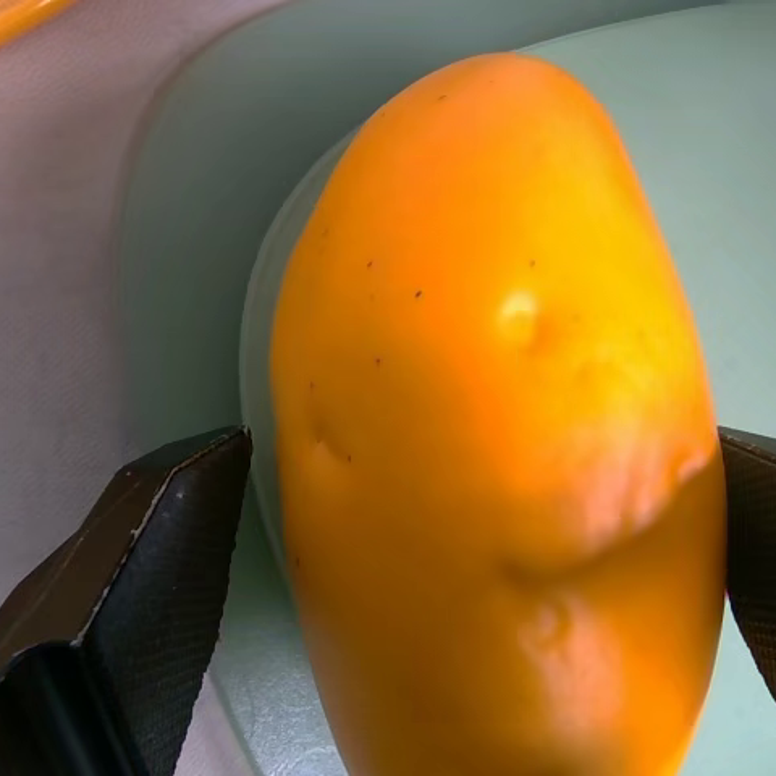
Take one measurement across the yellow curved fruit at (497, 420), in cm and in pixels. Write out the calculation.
Physical size: about 5.3 cm
Opposite edges: (275, 435), (711, 407)
Size in the image = sqrt((711 - 275)^2 + (435 - 407)^2) = 437 px
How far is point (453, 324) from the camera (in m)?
0.07
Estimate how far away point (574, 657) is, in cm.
6.6
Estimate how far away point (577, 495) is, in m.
0.07
